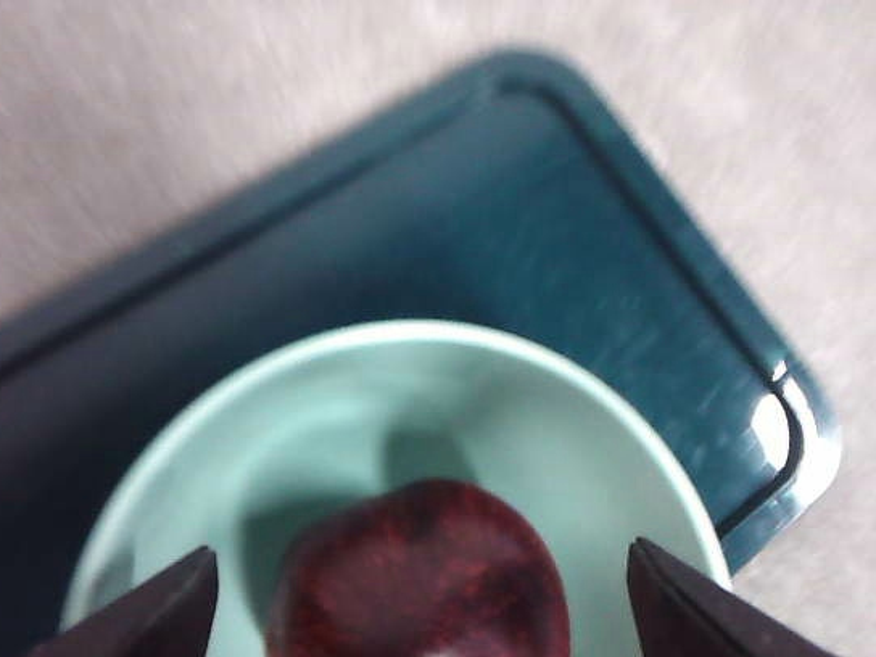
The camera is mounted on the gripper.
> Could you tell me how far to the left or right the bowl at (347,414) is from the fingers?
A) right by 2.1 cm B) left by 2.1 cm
B
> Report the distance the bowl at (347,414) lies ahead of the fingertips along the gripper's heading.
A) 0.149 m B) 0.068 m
B
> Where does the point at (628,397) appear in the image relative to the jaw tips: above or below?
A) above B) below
A
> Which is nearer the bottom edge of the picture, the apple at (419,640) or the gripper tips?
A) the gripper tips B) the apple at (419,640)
B
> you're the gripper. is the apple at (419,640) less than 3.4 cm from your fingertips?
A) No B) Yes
B
